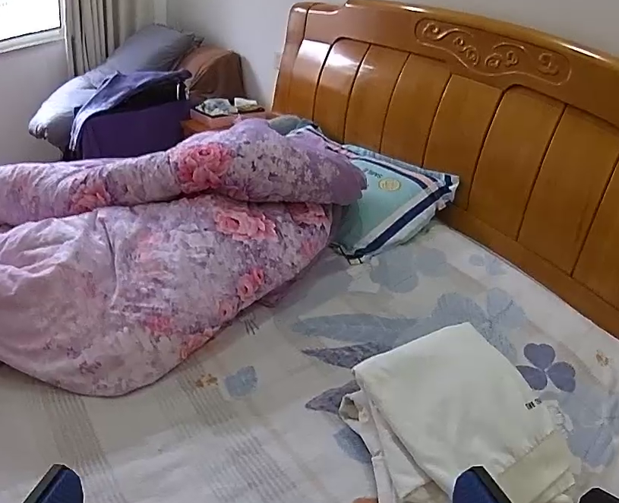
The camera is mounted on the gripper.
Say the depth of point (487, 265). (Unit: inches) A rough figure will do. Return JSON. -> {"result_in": 45}
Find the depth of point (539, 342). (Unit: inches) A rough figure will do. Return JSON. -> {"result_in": 36}
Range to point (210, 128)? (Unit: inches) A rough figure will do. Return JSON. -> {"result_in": 78}
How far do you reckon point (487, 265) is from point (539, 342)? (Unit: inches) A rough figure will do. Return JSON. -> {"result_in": 11}
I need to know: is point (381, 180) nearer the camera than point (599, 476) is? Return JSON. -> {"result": false}
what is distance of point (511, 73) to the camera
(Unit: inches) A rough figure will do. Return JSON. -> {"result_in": 43}
